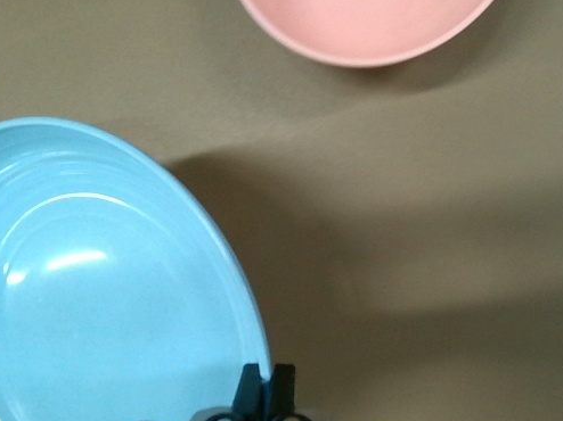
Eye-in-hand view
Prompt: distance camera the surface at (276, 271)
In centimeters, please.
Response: 26.9 cm

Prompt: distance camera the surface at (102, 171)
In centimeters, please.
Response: 15.4 cm

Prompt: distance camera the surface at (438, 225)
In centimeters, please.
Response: 24.6 cm

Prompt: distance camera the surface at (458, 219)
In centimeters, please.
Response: 24.3 cm

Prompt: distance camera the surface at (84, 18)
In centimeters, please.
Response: 28.3 cm

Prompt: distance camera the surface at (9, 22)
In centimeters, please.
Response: 29.4 cm

